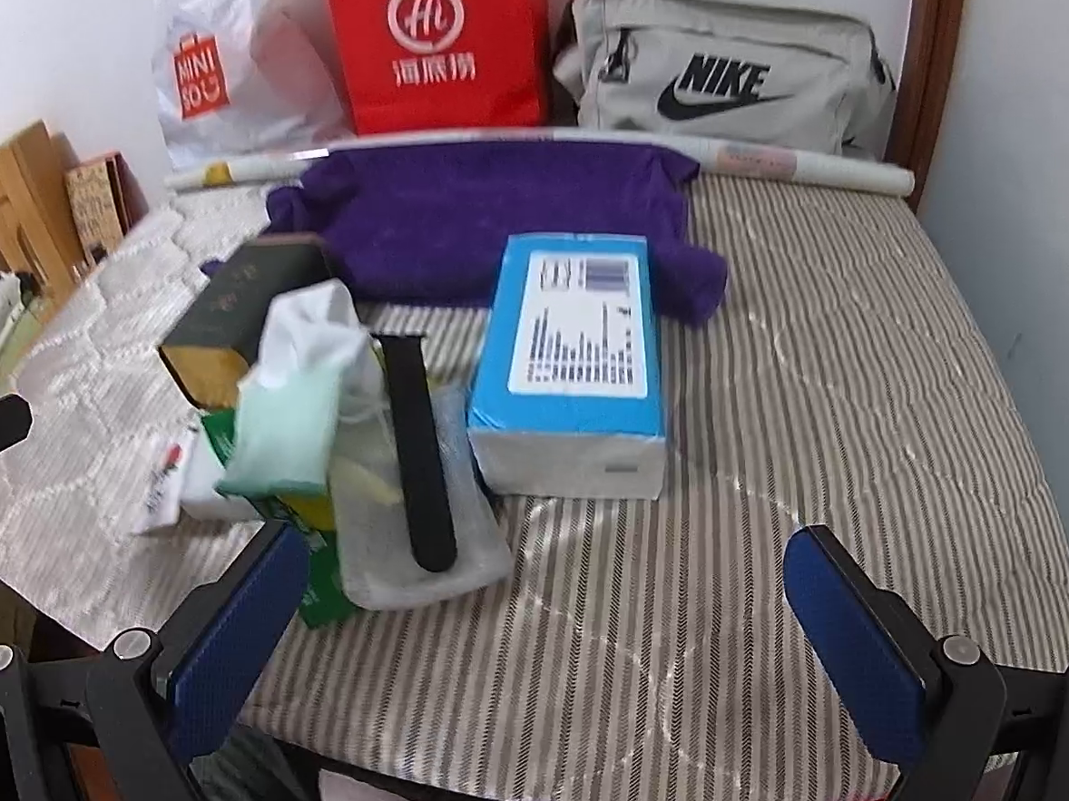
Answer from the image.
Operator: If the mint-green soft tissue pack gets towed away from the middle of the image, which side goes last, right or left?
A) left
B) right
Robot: B) right
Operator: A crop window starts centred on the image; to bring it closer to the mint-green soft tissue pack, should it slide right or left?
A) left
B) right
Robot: A) left
